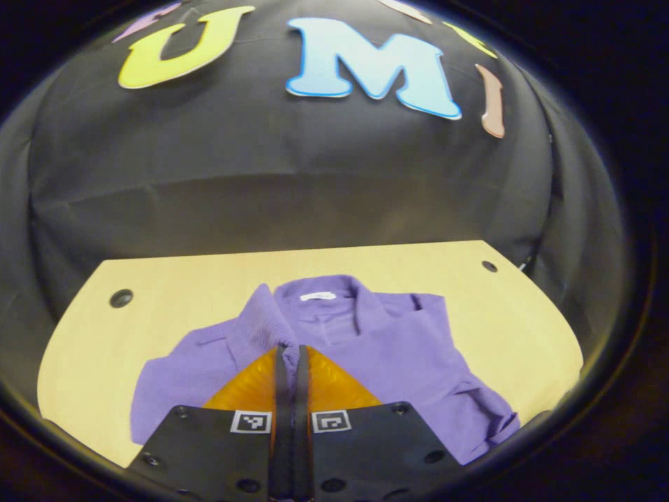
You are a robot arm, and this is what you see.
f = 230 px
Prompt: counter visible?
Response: yes

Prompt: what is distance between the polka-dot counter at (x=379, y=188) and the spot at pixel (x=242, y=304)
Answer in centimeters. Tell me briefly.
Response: I can't find the polka-dot counter in this picture.

